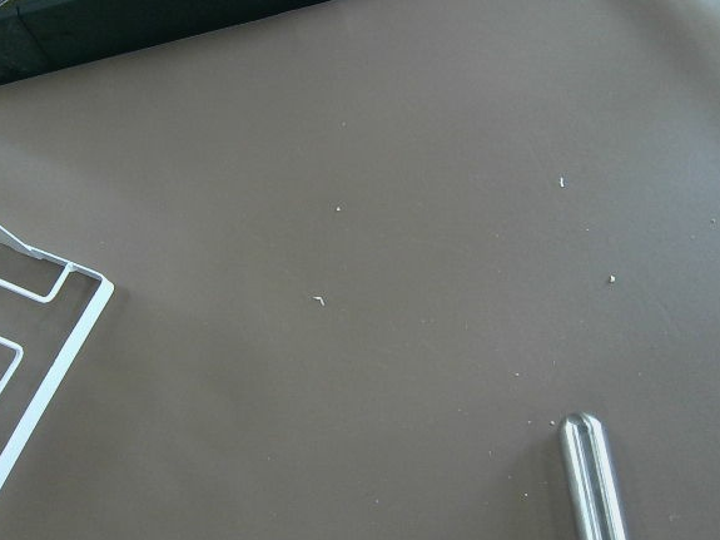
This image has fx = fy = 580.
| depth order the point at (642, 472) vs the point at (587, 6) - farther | the point at (587, 6) |
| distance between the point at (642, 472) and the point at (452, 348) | 12 cm |
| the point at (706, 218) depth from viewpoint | 37 cm |
